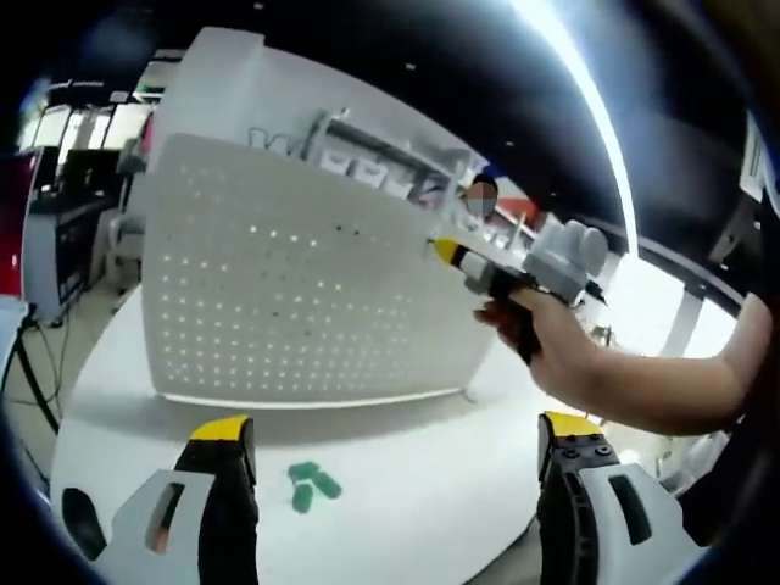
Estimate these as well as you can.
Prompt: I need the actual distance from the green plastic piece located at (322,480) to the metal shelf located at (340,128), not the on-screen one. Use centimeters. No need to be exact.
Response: Roughly 251cm.

